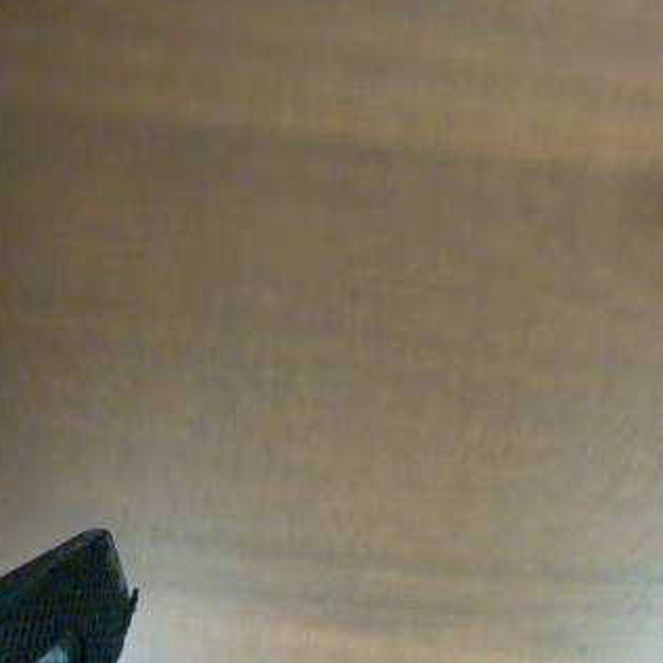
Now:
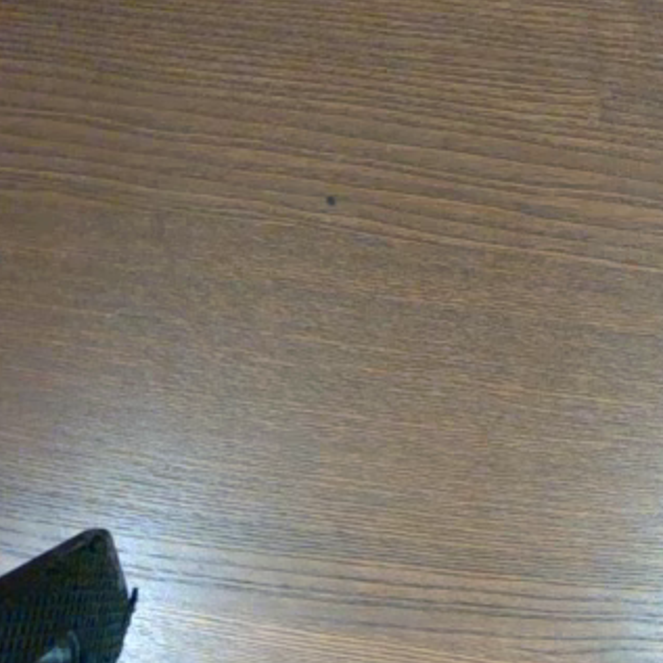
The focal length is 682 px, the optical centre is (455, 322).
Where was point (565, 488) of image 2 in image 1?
[518, 506]
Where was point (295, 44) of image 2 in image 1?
[334, 200]
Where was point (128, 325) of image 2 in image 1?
[200, 388]
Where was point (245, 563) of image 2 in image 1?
[274, 576]
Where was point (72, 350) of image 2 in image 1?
[155, 407]
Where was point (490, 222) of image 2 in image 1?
[462, 315]
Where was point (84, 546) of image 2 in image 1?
on the gripper
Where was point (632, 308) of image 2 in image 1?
[559, 373]
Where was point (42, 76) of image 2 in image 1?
[158, 216]
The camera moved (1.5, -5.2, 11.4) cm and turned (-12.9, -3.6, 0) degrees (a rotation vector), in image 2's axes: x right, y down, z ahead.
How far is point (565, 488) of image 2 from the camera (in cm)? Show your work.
Same point in image 1: (518, 506)
Lens distortion: small
With the camera's turn undone = (518, 506) rotated by (12.9, 3.6, 0) degrees = (559, 349)
Disparity in y = 349 - 488 = -139 px
Pixels from centre = 349 - 322 = 27 px
Depth = (focal length * move down - pixels from centre * move ahead) / disparity = (682 * (-5.2) - 27 * 11.4) / (-139) = (-3546.4 - 307.8) / (-139) = -3854.2 / (-139) = 27.7 cm
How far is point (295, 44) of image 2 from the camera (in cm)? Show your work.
Same point in image 1: (334, 200)
Lens distortion: small
With the camera's turn undone = (334, 200) rotated by (12.9, 3.6, 0) degrees = (371, 34)
Disparity in x = 371 - 295 = 76 px
Pixels from centre = 371 - 455 = -84 px
Depth = (focal length * move right - pixels from centre * move ahead) / disparity = (682 * 1.5 - (-84) * 11.4) / 76 = (1023 - (-957.6)) / 76 = 1980.6 / 76 = 26.1 cm
